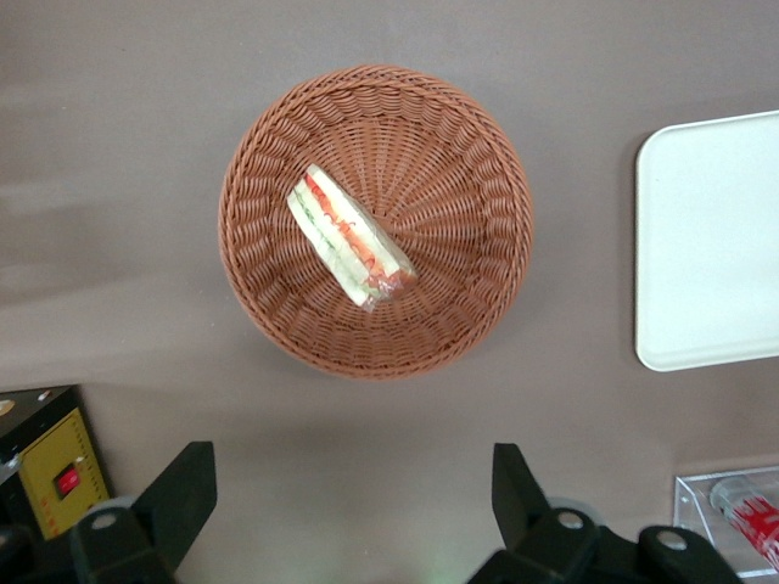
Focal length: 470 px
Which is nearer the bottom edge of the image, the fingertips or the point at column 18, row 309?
The fingertips are closer to the bottom edge than the point at column 18, row 309.

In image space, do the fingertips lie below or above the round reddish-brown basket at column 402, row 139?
The fingertips appear below the round reddish-brown basket at column 402, row 139 in the image.

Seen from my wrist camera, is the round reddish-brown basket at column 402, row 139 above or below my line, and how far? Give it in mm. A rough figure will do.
The up/down move of the end effector in its own frame that lines it up with the round reddish-brown basket is 154mm up.

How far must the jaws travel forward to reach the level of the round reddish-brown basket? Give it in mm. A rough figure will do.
The forward offset of the round reddish-brown basket from the gripper's fingertips along the tool axis is 318mm.

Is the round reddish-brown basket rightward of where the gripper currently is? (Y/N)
Y

